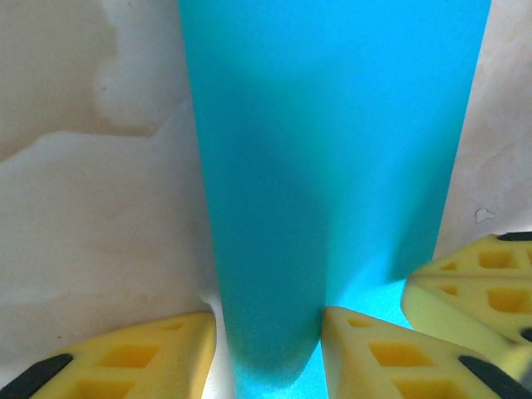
claw tip to the paper at <332, 150> distance - 5.2 cm.
